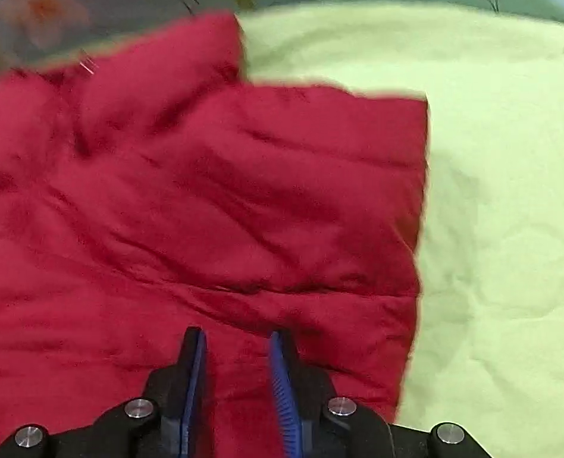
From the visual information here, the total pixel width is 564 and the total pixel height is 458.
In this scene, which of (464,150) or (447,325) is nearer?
(447,325)

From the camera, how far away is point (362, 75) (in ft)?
0.854

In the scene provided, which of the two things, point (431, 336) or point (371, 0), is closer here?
point (431, 336)

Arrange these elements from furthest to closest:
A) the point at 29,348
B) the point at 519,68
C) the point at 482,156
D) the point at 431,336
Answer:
the point at 519,68, the point at 482,156, the point at 431,336, the point at 29,348

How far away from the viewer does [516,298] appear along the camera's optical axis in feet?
0.499

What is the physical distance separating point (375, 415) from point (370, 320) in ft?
0.162

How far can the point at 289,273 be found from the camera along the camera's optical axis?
135 millimetres

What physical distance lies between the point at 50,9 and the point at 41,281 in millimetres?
289

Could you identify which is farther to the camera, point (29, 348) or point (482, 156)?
point (482, 156)

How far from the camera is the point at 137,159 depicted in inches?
7.33

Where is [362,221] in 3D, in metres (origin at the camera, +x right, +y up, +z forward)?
(0.029, 0.003, 0.131)

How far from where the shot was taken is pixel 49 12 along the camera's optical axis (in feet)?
0.831

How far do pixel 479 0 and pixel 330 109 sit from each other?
0.263 metres

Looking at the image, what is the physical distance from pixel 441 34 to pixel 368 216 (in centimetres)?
24.0

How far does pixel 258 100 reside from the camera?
193 millimetres

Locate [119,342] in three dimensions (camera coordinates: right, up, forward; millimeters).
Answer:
(-56, -40, 115)

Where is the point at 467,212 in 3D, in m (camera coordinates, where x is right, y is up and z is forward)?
(0.103, 0.009, 0.184)

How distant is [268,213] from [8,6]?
34.3 centimetres

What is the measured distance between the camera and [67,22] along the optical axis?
10.59 inches

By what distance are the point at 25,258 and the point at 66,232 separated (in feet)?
0.076

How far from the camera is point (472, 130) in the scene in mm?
216

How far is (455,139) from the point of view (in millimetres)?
213

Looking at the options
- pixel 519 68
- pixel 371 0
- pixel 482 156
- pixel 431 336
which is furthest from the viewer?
pixel 371 0
